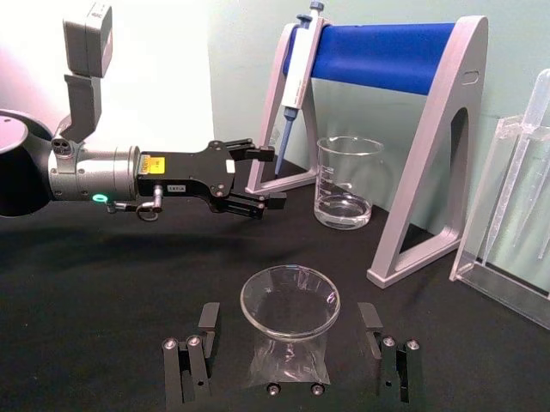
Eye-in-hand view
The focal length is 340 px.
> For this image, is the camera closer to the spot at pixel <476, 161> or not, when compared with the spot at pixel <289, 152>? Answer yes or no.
yes
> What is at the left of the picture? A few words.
A robot arm with a gripper
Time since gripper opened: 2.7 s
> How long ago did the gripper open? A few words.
2.7 s
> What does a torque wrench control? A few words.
How tightly a fastener is turned
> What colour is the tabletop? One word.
Black
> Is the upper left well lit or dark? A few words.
Well lit, very bright
